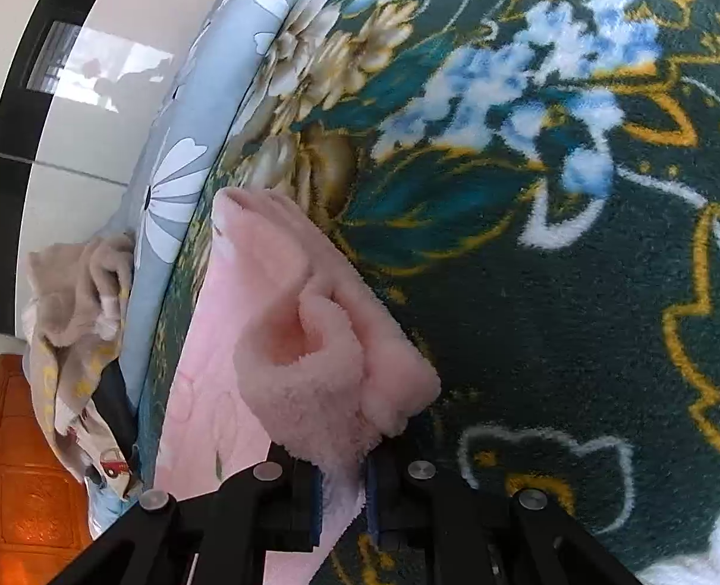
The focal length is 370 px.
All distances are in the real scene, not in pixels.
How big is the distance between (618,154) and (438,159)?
0.220 ft

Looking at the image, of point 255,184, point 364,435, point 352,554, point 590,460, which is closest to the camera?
point 590,460

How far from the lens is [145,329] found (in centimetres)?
43.5

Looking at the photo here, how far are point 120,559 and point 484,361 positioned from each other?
10.6 centimetres

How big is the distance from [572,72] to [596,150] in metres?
0.032

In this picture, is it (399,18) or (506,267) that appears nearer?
(506,267)

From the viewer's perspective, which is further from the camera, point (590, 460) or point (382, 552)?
point (382, 552)

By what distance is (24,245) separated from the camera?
47.50 inches

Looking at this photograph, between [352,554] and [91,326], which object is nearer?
[352,554]

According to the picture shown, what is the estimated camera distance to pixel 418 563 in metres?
0.095

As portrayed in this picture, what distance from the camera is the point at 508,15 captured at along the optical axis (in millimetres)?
108

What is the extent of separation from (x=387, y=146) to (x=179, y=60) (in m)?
1.619

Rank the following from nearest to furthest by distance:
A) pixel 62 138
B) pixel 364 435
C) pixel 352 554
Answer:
pixel 364 435 < pixel 352 554 < pixel 62 138

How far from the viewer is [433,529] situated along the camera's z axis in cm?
6.1

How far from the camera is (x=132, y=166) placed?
134.5 centimetres

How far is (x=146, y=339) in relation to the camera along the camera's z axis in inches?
17.33

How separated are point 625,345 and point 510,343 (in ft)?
0.109

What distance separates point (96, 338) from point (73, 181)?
1333 millimetres

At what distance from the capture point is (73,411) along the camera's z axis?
0.409 m

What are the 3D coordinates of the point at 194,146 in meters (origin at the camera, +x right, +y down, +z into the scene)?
(-0.179, -0.163, 0.348)

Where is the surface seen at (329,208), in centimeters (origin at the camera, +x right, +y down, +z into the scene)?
(-1.4, -4.1, 17.4)

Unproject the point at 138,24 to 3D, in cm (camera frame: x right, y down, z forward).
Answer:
(-90.9, -116.2, 101.4)

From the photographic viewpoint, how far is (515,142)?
4.06 inches
